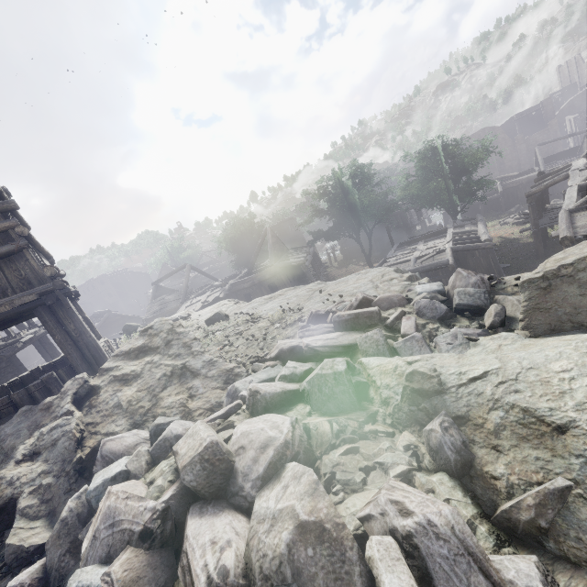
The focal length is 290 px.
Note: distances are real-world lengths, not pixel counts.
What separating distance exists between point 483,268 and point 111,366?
21.3 meters

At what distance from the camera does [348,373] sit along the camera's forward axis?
116 inches

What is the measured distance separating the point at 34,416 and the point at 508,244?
3255 centimetres

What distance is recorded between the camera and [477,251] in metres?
19.2

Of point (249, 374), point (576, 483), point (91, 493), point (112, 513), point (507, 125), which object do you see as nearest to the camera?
point (576, 483)

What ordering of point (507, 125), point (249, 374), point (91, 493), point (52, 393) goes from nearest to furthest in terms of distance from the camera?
point (91, 493) < point (249, 374) < point (52, 393) < point (507, 125)

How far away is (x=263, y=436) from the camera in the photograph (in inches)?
87.6

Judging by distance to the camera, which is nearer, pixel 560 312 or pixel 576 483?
pixel 576 483

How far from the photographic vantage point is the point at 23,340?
44.4ft

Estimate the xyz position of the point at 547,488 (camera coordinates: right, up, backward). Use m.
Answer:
(1.35, -1.04, -1.57)

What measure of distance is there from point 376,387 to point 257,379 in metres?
1.64

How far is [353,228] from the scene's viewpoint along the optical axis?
117 ft

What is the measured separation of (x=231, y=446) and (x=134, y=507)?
0.76 metres

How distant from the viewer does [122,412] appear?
4.16 m

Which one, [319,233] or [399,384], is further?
[319,233]

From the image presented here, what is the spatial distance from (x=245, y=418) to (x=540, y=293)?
3.36m

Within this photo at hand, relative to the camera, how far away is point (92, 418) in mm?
4355

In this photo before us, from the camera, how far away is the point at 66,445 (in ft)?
12.5

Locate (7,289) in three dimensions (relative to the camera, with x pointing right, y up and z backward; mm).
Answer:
(-6114, 88, -6281)

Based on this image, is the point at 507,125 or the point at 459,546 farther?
the point at 507,125

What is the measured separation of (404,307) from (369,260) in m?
32.9

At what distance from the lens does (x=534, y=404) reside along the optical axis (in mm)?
1776

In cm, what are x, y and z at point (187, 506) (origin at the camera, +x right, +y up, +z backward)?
(-78, -157, -217)
